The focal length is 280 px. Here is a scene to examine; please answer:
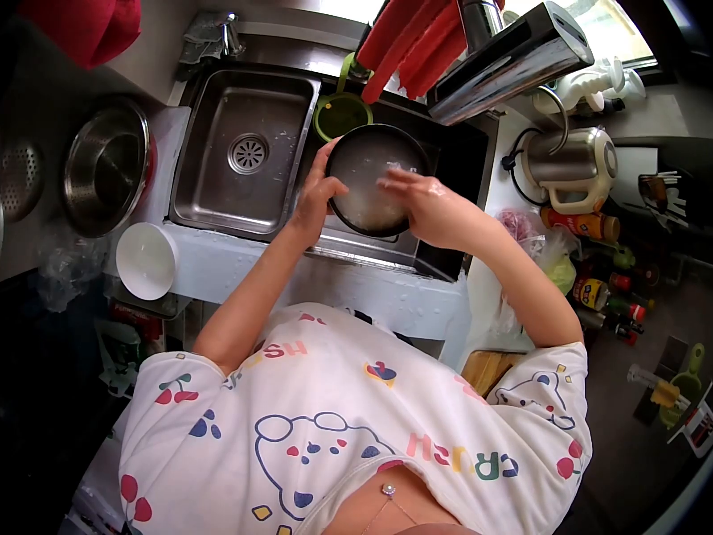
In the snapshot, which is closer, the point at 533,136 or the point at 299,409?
the point at 299,409

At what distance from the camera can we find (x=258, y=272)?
0.338 meters

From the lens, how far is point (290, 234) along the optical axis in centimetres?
34.1

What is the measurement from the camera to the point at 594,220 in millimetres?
424

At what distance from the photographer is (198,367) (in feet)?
0.837

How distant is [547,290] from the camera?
0.265 metres

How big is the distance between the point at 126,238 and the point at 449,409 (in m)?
0.576

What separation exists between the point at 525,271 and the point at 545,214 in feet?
1.511

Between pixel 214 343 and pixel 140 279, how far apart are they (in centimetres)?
24.1

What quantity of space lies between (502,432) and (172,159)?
654 millimetres

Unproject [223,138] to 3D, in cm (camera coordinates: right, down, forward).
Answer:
(-29.9, -29.5, 52.1)

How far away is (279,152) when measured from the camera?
1.799ft

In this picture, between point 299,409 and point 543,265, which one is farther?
point 543,265

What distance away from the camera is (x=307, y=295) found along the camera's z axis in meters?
0.525

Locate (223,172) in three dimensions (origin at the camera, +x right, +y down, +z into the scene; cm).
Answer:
(-29.9, -21.4, 54.1)

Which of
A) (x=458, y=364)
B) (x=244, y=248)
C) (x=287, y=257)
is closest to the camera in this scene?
(x=287, y=257)

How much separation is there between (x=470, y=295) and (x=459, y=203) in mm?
372

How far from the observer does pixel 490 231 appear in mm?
270

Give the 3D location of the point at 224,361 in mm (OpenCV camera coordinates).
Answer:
(-176, 127, 324)

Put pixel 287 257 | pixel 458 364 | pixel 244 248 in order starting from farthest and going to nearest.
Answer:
pixel 458 364
pixel 244 248
pixel 287 257

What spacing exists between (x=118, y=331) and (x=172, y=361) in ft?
2.337

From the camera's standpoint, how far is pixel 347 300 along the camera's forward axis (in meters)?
0.541

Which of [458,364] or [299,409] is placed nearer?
[299,409]
